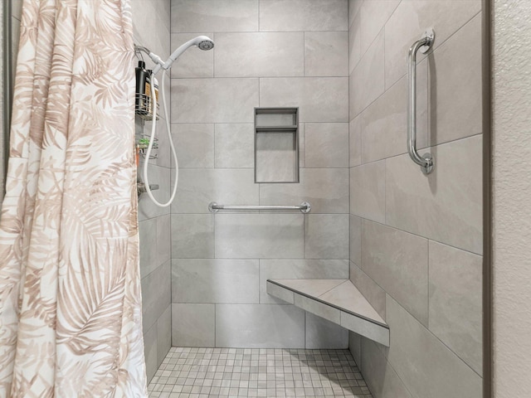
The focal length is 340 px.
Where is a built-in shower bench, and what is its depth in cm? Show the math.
Location: (333, 304)
Edges: (267, 279), (388, 327)
Size in pixels = √((388 − 267)² + (327 − 279)²) = 130 px
Real size ≈ 74.5 cm
Distance from the camera = focal length × real size ÷ size in pixels = 340 × 74.5 ÷ 130 = 194.8 cm
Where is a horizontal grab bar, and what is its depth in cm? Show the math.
Location: (218, 207)
Edges: (208, 207), (311, 207)
Size in pixels = 311 − 208 = 103 px
Real size ≈ 68.4 cm
Distance from the camera = focal length × real size ÷ size in pixels = 340 × 68.4 ÷ 103 = 225.8 cm
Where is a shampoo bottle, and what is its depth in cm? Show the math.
Location: (140, 87)
Edges: (139, 113), (141, 60)
Size in pixels = √((141 − 139)² + (113 − 60)²) = 53 px
Real size ≈ 24.6 cm
Distance from the camera = focal length × real size ÷ size in pixels = 340 × 24.6 ÷ 53 = 157.8 cm
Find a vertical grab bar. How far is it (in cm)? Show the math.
Location: (412, 101)
Edges: (421, 169), (427, 30)
Size in pixels = √((427 − 421)² + (169 − 30)²) = 139 px
Real size ≈ 52.1 cm
Distance from the camera = focal length × real size ÷ size in pixels = 340 × 52.1 ÷ 139 = 127.4 cm
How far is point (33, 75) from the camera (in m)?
1.06
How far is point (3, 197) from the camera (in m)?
1.05
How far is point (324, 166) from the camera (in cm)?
234.7
